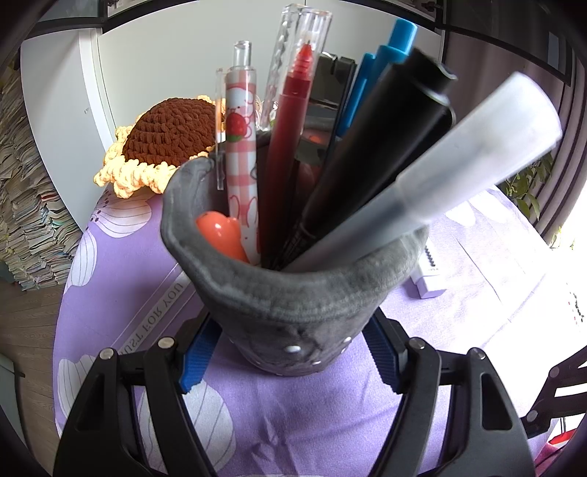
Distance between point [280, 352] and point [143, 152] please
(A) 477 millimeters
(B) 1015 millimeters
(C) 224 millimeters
(C)
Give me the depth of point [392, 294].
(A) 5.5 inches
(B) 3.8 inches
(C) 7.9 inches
(A)
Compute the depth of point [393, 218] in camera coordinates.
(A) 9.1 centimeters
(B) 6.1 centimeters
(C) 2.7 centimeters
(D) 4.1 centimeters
(D)
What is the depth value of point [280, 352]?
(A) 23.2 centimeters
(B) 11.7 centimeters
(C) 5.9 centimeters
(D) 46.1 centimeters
(C)
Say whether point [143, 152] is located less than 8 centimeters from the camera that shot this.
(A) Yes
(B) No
(B)
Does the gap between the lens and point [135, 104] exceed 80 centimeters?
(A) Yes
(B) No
(B)
